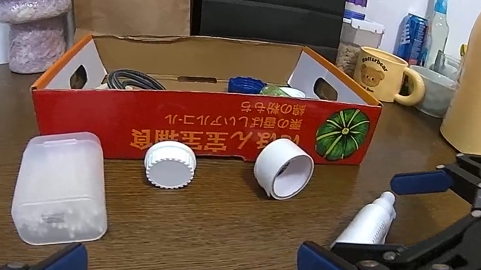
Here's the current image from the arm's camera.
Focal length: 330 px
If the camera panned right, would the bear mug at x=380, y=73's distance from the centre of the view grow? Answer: no
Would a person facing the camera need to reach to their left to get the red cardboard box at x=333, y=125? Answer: yes
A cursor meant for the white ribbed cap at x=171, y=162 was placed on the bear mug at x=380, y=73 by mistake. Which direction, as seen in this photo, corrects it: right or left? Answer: left
